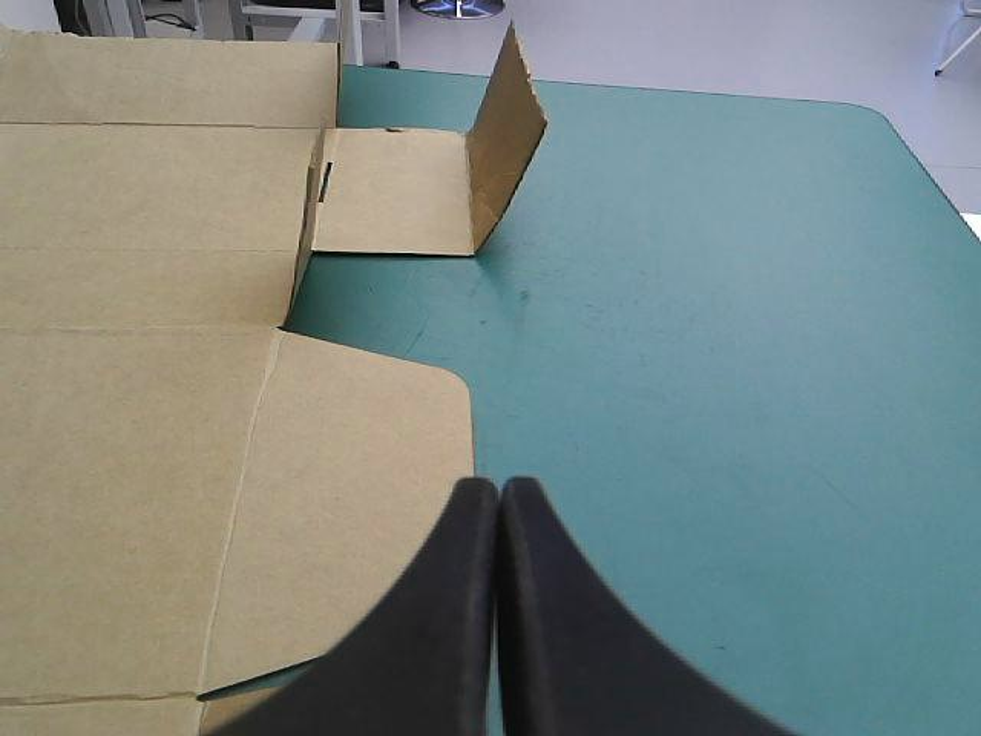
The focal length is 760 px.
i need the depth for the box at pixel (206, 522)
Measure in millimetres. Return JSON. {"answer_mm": 309}
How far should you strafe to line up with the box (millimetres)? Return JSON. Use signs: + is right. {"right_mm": -116}
